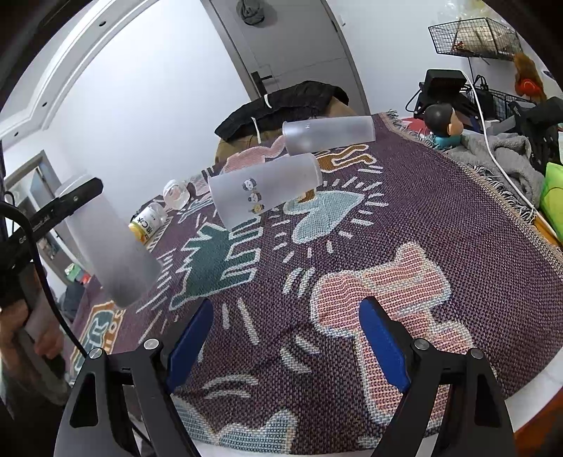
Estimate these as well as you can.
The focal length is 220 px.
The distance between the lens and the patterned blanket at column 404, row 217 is 8.0 inches.
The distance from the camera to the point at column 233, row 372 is 6.0 inches.
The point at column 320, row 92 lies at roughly 22.1 inches from the camera.
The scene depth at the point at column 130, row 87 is 47.2 inches.
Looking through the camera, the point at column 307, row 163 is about 11.4 inches away.
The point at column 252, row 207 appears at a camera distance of 11.2 inches.
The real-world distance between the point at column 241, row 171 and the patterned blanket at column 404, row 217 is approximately 8.4 inches.
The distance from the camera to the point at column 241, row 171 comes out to 11.2 inches.
